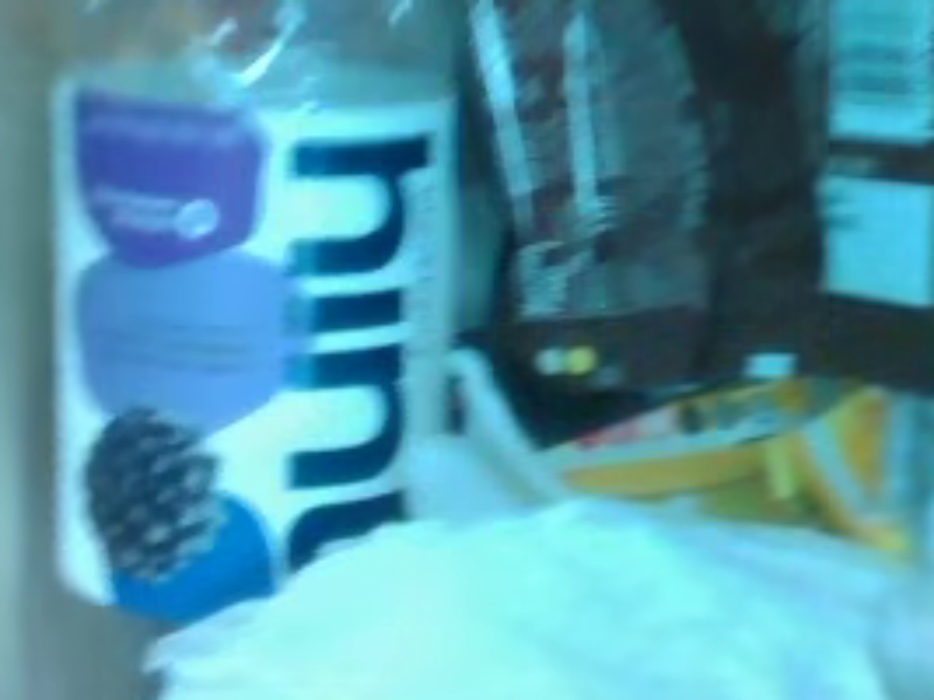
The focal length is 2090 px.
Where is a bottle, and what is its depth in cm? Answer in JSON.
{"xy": [253, 89], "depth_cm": 37.0}
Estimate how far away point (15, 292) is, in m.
0.40
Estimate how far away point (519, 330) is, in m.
0.39
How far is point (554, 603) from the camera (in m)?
0.34
